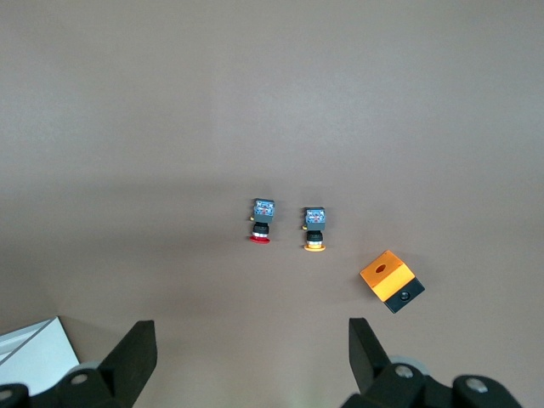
**Question:** How far off is the point at [263, 221] from whoever took this picture in centimeters? Just the number.
**Answer:** 58.2

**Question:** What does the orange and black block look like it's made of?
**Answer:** It looks like it's made of plastic.

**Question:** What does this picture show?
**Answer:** It shows a few small, colorful objects on a bare grey surface, seen past the dark fingers of my gripper.

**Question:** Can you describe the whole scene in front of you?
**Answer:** I'm looking at a plain grey surface with two small blue-and-black items near the middle, one with a red end and one with a yellow end. To their right is an orange and black block with a round hole in it. My dark gripper fingers show at the bottom, and part of a white object is at the lower left.

